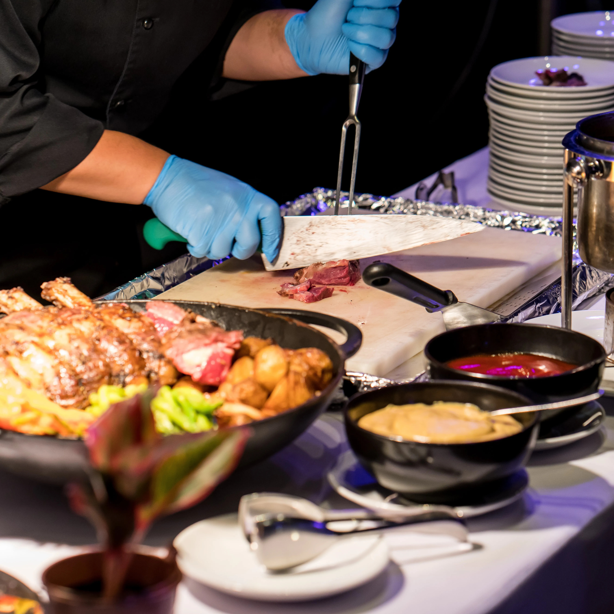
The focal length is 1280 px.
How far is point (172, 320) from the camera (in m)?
1.256
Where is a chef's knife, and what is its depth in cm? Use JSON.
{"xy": [342, 237], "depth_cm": 169.2}
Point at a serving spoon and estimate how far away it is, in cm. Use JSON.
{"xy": [321, 527], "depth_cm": 101.6}
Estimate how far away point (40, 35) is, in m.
1.724
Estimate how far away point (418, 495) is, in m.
1.083
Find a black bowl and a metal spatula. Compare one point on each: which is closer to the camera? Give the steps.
Black bowl: at (439, 460), depth: about 104.3 cm
Metal spatula: at (426, 296), depth: about 139.9 cm
Comparison: 104.3 < 139.9
Closer: black bowl
